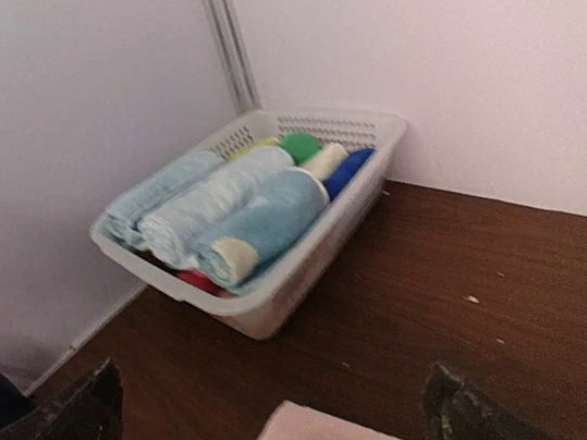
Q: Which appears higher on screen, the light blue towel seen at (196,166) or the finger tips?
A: The light blue towel seen at (196,166).
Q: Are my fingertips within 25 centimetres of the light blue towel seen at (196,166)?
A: Nope.
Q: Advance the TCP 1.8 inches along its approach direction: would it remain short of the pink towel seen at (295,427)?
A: Yep.
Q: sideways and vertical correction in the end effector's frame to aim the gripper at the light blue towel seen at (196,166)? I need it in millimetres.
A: Left by 95 millimetres, down by 60 millimetres.
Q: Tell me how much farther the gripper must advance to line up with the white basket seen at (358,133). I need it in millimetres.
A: About 424 millimetres.
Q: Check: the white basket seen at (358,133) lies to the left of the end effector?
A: Nope.
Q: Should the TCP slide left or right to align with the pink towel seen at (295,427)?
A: Right.
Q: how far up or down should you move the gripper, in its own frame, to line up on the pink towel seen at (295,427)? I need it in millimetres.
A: Down by 183 millimetres.
